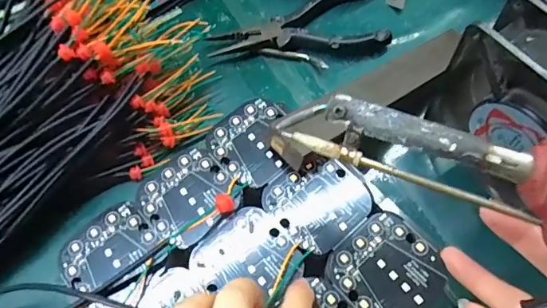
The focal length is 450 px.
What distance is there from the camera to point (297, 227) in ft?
0.841

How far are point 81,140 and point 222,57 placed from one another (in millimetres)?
137

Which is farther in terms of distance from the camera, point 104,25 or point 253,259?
point 104,25

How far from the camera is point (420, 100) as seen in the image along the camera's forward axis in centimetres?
32.2

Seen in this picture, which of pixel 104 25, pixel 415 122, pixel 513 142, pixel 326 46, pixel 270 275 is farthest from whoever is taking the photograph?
pixel 326 46

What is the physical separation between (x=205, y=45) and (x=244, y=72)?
0.141ft

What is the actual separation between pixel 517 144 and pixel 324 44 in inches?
6.71

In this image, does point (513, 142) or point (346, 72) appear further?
point (346, 72)

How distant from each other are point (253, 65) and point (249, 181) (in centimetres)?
14.7

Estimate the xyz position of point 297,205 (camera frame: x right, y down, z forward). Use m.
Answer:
(0.014, 0.030, 0.263)

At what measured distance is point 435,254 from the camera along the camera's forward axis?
0.245 metres

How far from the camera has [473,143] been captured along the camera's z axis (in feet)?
0.573

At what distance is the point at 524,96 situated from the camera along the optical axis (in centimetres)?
25.6

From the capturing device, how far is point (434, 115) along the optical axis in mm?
324

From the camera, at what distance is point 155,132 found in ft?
1.108

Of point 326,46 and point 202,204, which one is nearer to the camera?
point 202,204

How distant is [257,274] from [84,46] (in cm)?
18.7

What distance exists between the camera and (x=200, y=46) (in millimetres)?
388

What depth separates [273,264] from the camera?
24.8 cm

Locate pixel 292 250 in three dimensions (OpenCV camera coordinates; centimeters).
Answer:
(1.1, 5.4, 25.1)

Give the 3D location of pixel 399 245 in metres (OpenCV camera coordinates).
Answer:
(0.070, 0.051, 0.249)

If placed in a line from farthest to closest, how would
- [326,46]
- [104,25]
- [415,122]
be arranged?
[326,46] > [104,25] > [415,122]

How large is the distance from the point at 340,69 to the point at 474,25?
145 mm
